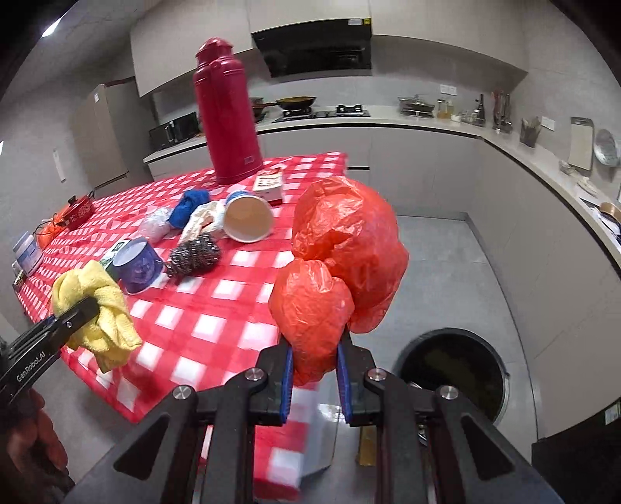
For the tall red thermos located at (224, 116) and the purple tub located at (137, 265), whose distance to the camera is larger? The tall red thermos
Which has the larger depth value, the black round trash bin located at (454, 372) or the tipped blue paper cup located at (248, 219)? The black round trash bin
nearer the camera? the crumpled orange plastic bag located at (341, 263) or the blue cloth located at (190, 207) The crumpled orange plastic bag
